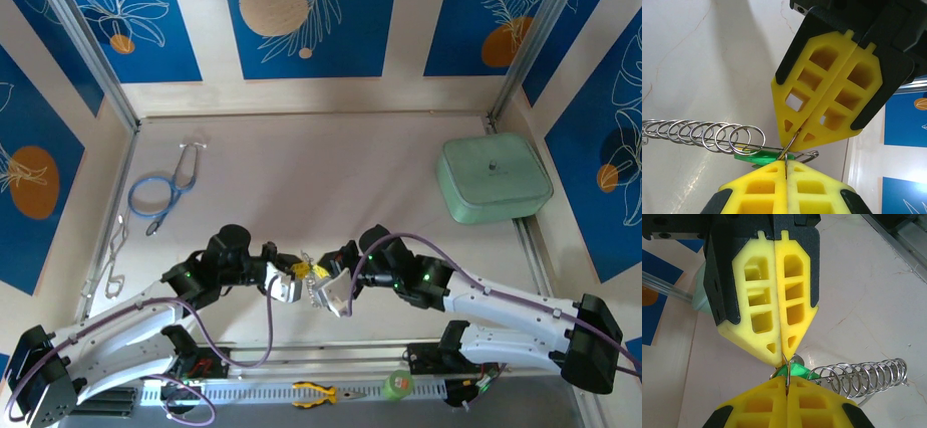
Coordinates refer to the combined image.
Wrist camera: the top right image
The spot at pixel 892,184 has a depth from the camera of 58.7 cm.
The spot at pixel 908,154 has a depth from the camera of 61.9 cm.
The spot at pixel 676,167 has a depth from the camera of 20.8 cm.
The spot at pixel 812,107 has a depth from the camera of 8.8 cm.
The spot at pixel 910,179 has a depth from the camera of 57.0 cm.
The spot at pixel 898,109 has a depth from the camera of 73.5 cm.
